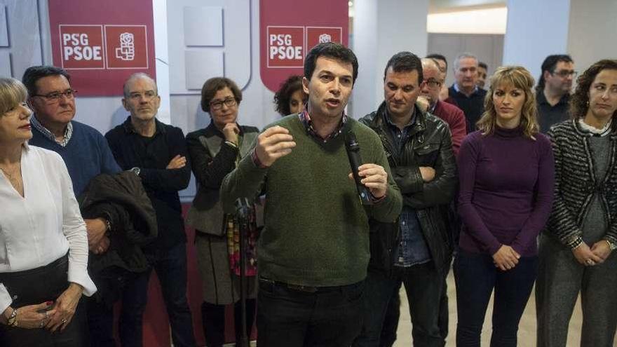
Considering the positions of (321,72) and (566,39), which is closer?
(321,72)

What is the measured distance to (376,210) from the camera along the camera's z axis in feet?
5.66

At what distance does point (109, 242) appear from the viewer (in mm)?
2342

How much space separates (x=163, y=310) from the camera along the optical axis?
302 cm

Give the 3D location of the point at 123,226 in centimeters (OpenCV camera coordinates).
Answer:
(-85, 24, 229)

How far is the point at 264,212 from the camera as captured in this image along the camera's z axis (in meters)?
1.78

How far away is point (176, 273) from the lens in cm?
267

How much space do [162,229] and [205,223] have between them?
219 millimetres

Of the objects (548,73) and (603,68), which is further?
(548,73)

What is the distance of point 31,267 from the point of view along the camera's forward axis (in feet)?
5.99

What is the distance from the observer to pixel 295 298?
5.67 ft

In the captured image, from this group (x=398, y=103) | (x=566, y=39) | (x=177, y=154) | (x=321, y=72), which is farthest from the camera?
(x=566, y=39)

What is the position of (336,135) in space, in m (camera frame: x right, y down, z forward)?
(0.10, -0.13, 1.73)

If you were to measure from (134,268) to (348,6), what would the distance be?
1946 mm

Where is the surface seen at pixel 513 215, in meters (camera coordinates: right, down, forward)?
(0.91, 0.19, 2.22)

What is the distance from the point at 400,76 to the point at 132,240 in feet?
4.66

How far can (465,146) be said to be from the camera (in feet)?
7.48

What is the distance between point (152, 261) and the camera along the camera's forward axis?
2.59 metres

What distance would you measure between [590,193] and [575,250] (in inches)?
10.8

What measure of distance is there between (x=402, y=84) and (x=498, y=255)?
85 cm

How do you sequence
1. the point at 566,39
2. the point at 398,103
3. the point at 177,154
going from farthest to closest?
the point at 566,39 > the point at 177,154 > the point at 398,103

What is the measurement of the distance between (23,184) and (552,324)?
2427 mm
